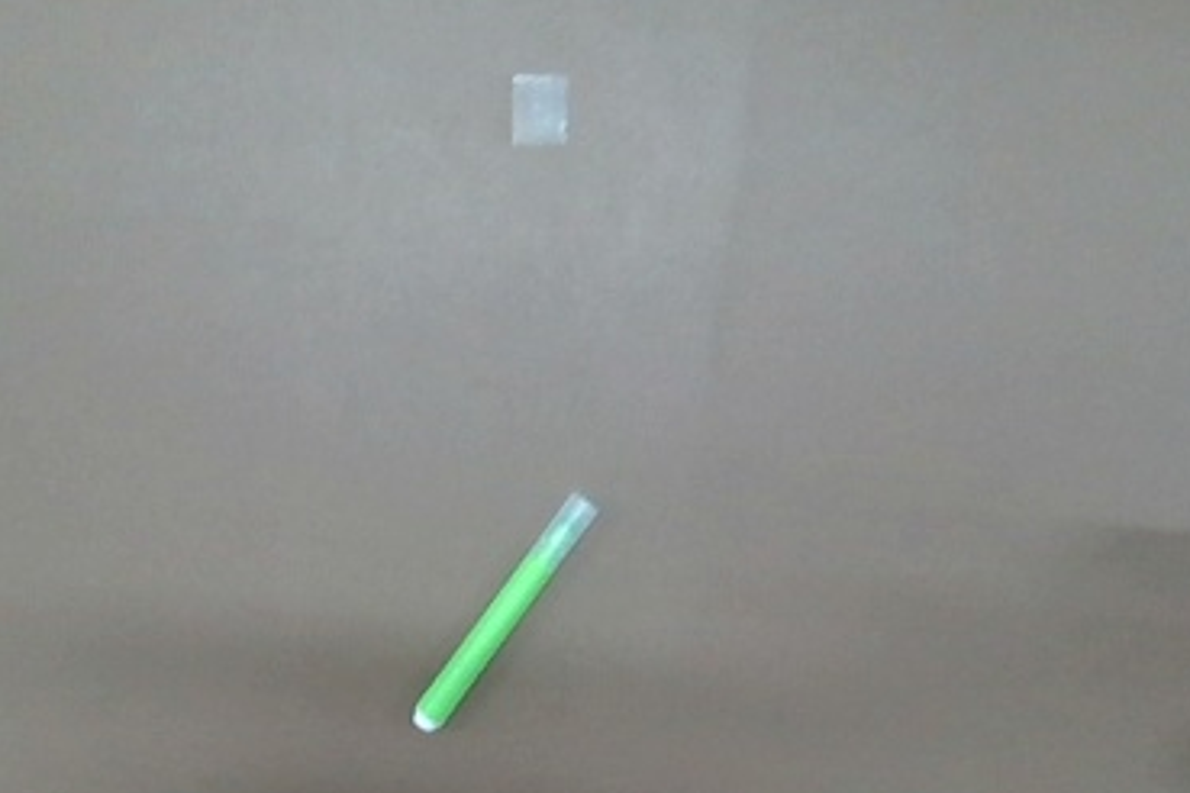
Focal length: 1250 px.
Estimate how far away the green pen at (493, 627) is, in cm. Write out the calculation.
Real size ≈ 13.5 cm
Endpoints: (420, 729), (586, 500)
Size in the image = √((586 − 420)² + (729 − 500)²) = 283 px
Distance from the camera = focal length × real size ÷ size in the image = 1250 × 13.5 ÷ 283 = 59.6 cm
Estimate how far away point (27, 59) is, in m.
0.563
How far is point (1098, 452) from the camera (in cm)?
58.4
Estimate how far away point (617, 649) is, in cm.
59.9
